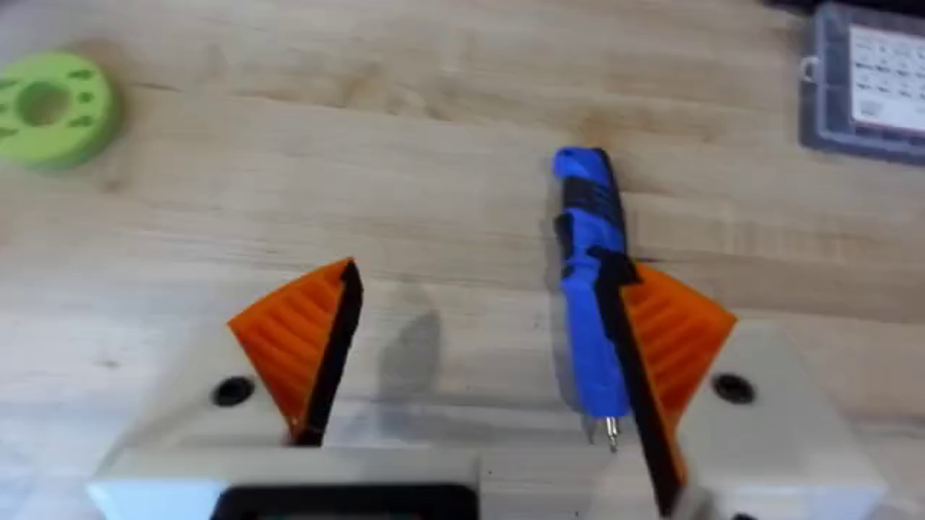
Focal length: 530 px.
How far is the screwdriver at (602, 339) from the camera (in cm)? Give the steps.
Real span: about 23.2 cm
Edges: (582, 147), (614, 450)
Span in the image = sqrt((614 - 582)^2 + (450 - 147)^2) = 305 px
Depth = focal length * real span / span in the image = 530 * 23.2 / 305 = 40.3 cm
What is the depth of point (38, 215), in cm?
39.3
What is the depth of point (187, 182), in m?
0.412
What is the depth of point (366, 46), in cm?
46.4
